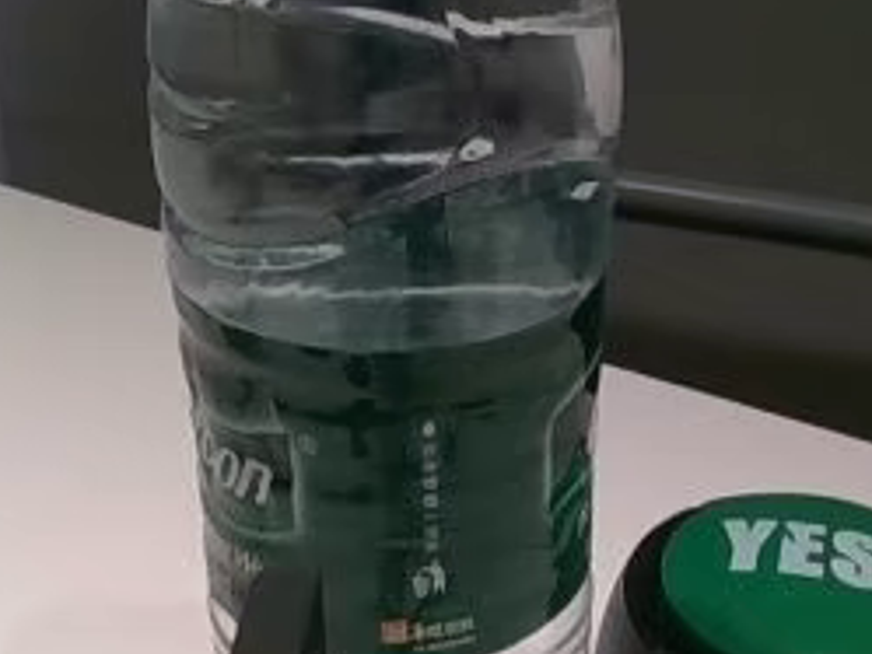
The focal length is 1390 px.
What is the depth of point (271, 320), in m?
0.166
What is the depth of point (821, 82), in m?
0.723
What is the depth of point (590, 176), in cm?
17.1
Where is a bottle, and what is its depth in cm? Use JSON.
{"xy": [393, 253], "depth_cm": 16.1}
